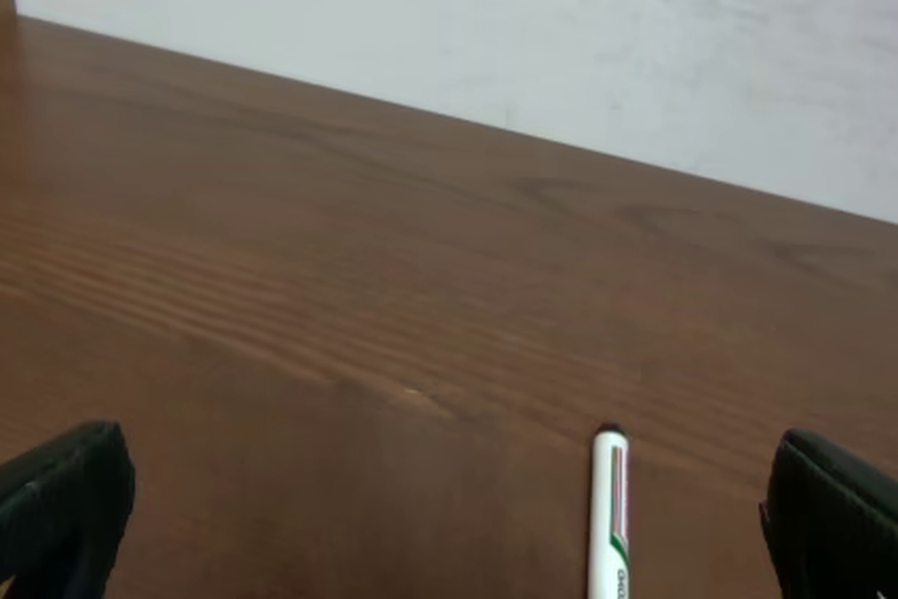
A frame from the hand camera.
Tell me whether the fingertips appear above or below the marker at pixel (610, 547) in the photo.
In the photo, the fingertips are above the marker at pixel (610, 547).
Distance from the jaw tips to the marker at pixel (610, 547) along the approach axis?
The marker at pixel (610, 547) is 10.9 centimeters ahead.
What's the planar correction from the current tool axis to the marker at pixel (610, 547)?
Go 6.5 centimeters to the right and 15.5 centimeters down.
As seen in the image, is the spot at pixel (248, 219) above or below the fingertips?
In the image, the spot at pixel (248, 219) is above the fingertips.
